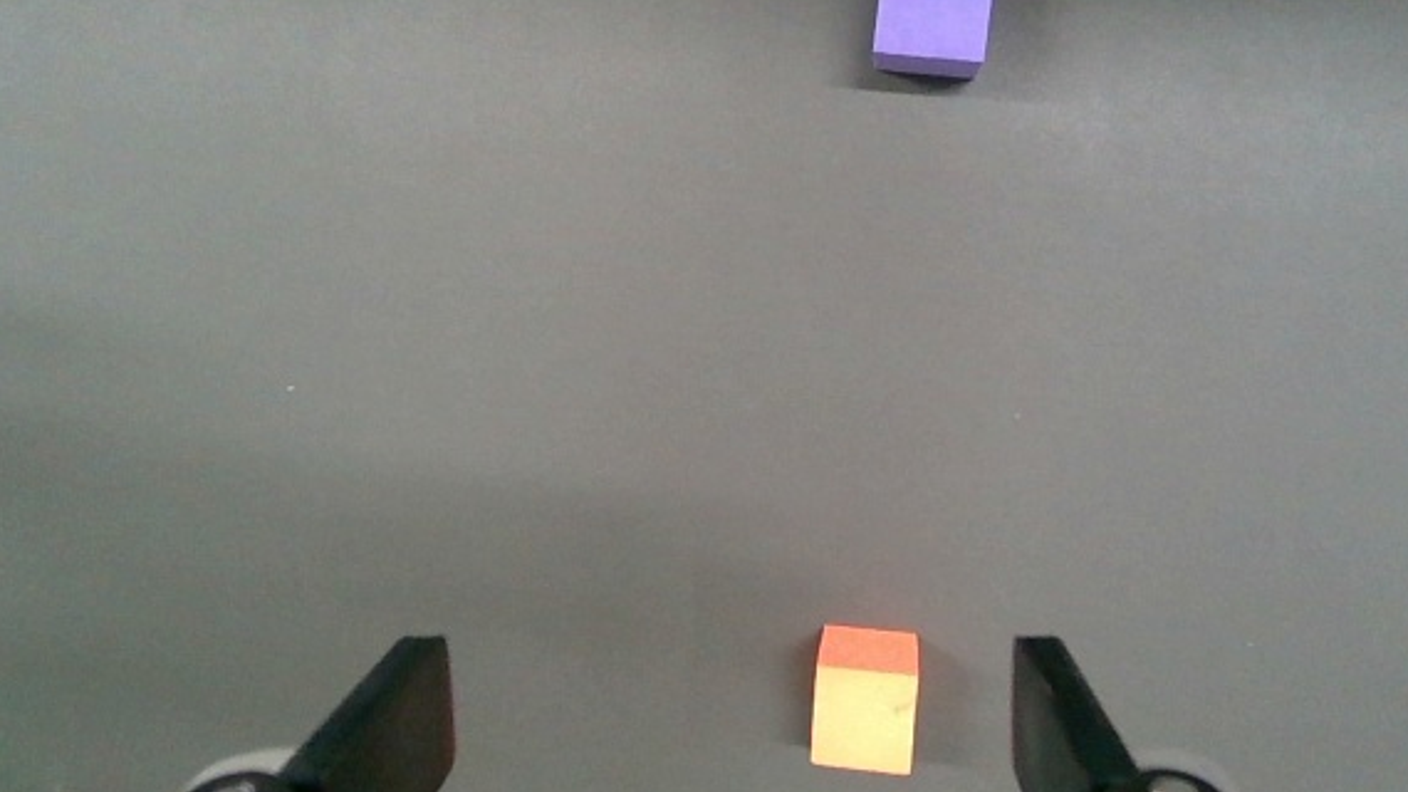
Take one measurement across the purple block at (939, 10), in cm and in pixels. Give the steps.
True span ≈ 6.0 cm
Opposite edges: (880, 4), (988, 16)
Span in the image = √((988 − 880)² + (16 − 4)²) = 109 px
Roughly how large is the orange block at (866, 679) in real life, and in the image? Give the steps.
True span ≈ 8.1 cm
Opposite edges: (860, 769), (870, 630)
Span in the image = √((870 − 860)² + (769 − 630)²) = 139 px
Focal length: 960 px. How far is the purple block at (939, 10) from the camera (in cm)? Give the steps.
Depth = focal length × true span ÷ span in the image = 960 × 6.0 ÷ 109 = 52.8 cm
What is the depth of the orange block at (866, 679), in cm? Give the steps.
Depth = focal length × true span ÷ span in the image = 960 × 8.1 ÷ 139 = 55.9 cm
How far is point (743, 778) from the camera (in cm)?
64.3
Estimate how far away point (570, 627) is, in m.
0.648
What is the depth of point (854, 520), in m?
0.616
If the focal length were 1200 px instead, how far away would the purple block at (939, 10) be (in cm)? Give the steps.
Depth = focal length × true span ÷ span in the image = 1200 × 6.0 ÷ 109 = 66.1 cm
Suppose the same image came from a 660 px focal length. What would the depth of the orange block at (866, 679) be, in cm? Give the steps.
Depth = focal length × true span ÷ span in the image = 660 × 8.1 ÷ 139 = 38.5 cm
